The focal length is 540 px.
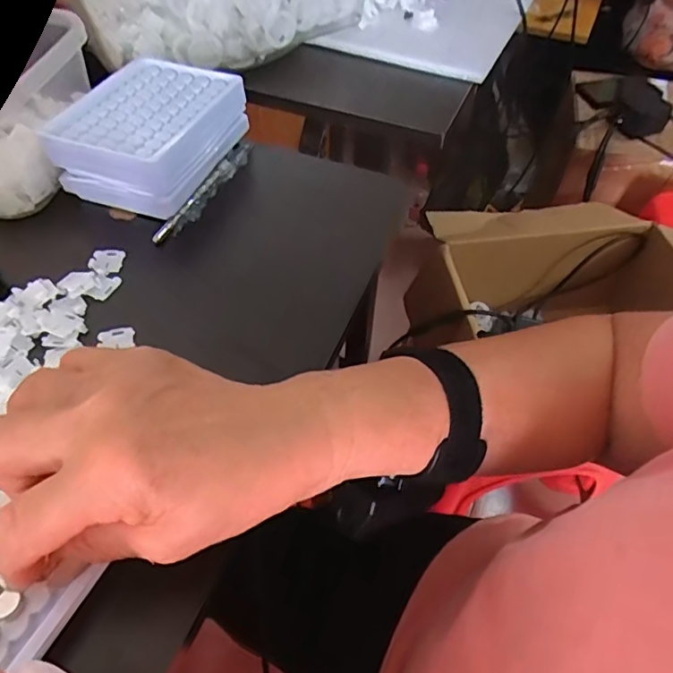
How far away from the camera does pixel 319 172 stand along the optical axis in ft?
1.448

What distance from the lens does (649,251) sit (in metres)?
0.685

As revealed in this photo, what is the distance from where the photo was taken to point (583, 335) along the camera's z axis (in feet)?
1.037

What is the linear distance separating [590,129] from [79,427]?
107.3 centimetres

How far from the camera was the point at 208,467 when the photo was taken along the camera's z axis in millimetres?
195

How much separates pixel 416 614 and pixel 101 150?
39.1 cm

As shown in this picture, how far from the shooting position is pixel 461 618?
27.9 cm

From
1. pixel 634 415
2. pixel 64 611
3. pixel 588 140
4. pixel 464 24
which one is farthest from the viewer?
pixel 588 140

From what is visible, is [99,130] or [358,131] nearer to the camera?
[99,130]

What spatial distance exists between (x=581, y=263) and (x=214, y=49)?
1.665 feet

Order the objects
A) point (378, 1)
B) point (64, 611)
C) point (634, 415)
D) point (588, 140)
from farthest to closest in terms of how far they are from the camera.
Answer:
1. point (588, 140)
2. point (378, 1)
3. point (634, 415)
4. point (64, 611)

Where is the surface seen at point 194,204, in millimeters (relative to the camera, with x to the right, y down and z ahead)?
(-108, -101, 408)

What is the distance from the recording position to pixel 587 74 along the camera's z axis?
1.184 metres

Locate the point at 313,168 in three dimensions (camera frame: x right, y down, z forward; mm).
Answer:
(-19, -139, 443)

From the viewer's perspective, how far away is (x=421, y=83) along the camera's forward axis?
556mm

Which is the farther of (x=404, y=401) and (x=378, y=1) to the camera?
(x=378, y=1)

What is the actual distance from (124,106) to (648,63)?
56.61 inches

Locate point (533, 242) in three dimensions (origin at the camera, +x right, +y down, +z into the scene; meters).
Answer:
(0.241, -0.115, 0.655)

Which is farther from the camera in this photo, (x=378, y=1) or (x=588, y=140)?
(x=588, y=140)

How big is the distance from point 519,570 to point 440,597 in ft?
0.386

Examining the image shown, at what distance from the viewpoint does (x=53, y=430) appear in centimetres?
19.7

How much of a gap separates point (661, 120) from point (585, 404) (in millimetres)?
961

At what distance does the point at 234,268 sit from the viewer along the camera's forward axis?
0.482 m
